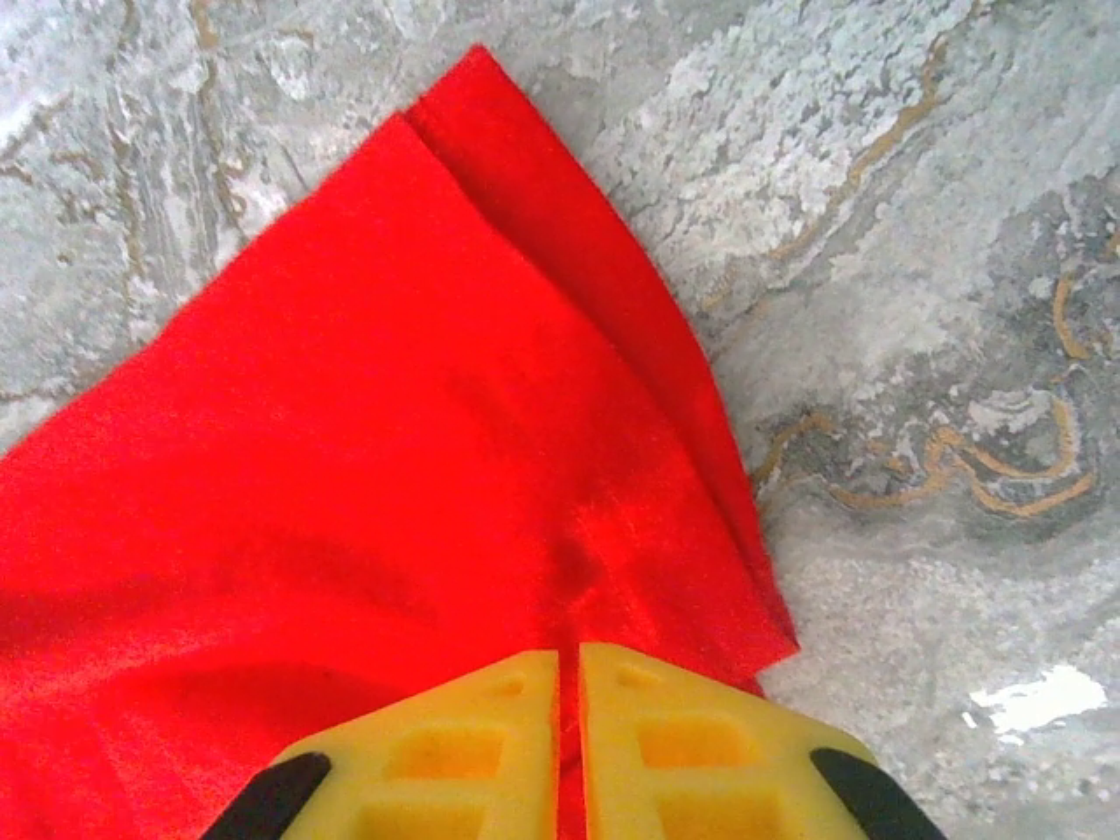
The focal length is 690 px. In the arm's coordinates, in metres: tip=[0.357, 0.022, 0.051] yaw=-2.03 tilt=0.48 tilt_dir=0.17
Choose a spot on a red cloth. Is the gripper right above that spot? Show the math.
Red cloth: at (426, 447)
Where the gripper would land: (618, 608)
Error right in the picture ≈ -0.034 m
Error up in the picture ≈ 0.029 m
Picture right, in the arm's axes = (cos(yaw), sin(yaw)) = (cos(-2.03), sin(-2.03)) = (-0.443, -0.896)
Picture up, in the arm's axes = (-sin(yaw), cos(yaw)) = (0.896, -0.443)
Move = error right × picture right + error up × picture up = -0.034 × (-0.443, -0.896) + 0.029 × (0.896, -0.443) = (0.041, 0.018) m
New position = tip + move = (0.357, 0.022) + (0.041, 0.018) = (0.398, 0.040) m
Distance to move = √(0.041² + 0.018²) = 0.045 m
Lined up (within 0.02 m)? 0.045 ≥ 0.02, so no
